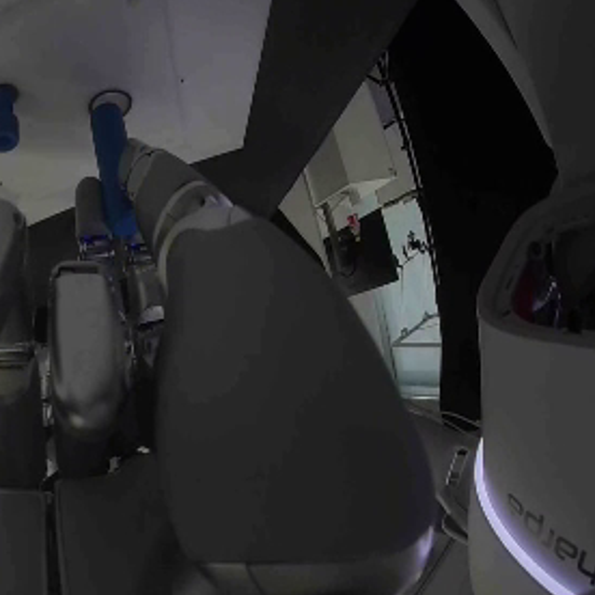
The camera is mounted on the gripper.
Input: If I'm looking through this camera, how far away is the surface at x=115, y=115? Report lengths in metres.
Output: 0.099m
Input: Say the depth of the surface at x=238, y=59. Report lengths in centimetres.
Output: 12.9cm
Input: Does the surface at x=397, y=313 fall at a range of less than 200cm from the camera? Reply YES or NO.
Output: NO
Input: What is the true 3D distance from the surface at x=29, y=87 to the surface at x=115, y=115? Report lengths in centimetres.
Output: 4.0cm
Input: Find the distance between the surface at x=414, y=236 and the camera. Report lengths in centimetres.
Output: 299.6cm
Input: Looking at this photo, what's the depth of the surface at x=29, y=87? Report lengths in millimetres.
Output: 66mm
